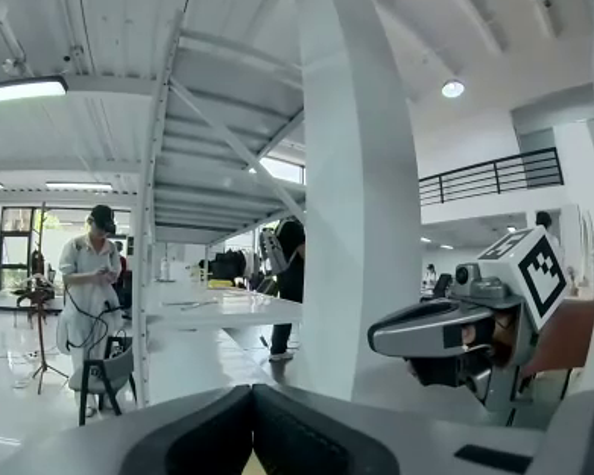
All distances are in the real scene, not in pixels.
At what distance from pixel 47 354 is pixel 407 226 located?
140.18 inches

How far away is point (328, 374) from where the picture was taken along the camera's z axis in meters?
0.515

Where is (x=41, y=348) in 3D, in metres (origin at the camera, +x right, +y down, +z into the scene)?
(-2.318, 0.953, 1.131)

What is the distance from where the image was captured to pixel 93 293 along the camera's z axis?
3.814 ft

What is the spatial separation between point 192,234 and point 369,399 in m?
1.642

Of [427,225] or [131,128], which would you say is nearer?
[131,128]

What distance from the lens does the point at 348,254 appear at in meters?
0.536

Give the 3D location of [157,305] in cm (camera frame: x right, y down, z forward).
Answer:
(-44.3, 21.2, 62.0)

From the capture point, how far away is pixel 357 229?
52.1cm

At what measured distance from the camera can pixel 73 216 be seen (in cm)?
312.3

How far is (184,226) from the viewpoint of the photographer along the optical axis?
4.648ft

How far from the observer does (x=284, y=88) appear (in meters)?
0.864

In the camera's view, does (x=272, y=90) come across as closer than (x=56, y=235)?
Yes

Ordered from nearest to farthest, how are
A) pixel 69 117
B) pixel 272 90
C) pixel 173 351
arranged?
1. pixel 272 90
2. pixel 173 351
3. pixel 69 117

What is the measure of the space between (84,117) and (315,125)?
286.1 centimetres

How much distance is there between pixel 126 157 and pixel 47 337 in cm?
304.8

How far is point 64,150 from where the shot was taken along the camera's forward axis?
2.238 m

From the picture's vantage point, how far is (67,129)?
1.886m

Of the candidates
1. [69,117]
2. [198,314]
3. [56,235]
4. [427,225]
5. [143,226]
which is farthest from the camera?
[427,225]

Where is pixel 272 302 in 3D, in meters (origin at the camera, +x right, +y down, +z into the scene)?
(-0.093, 0.262, 0.897)

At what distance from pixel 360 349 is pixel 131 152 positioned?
149.16 inches

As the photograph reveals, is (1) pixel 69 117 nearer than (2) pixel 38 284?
No

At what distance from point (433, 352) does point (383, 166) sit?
1.603ft
